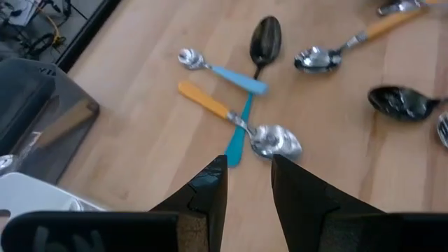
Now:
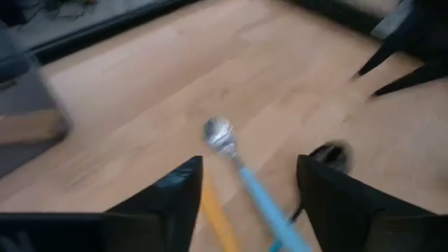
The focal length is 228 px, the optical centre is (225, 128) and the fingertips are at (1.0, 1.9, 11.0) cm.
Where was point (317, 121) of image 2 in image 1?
[256, 15]
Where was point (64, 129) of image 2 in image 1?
[96, 107]
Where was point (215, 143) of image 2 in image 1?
[189, 63]
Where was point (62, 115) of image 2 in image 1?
[90, 97]
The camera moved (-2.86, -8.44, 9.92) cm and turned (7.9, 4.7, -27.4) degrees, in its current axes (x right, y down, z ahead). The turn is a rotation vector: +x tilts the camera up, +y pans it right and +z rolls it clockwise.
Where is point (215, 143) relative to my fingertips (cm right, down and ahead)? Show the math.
Same point in image 1: (189, 63)
Lens distortion: small
Corrected for the turn = (189, 63) rotated by (-7.9, -4.7, 27.4) degrees = (198, 81)
Shift in y = 81 - 143 = -62 px
Pixels from centre = 81 - 128 = -47 px
Depth = (focal length * move down - pixels from centre * move ahead) / shift = (228 * (-8.44) - (-47) * 9.92) / (-62) = (-1924.32 - (-466.24)) / (-62) = -1458.08 / (-62) = 23.5 cm
Right of the camera = (x - centre x) * depth / focal length = (215 - 225) * 23.5 / 228 = -1.0 cm
Down from the camera = (y - centre y) * depth / focal length = (143 - 128) * 23.5 / 228 = 1.5 cm
From the fingertips = (right, down, depth) - fingertips = (-1.0, 1.5, 23.5) - (1.0, 1.9, 11.0) = (-2.0, -0.4, 12.5) cm
Between the fingers? no
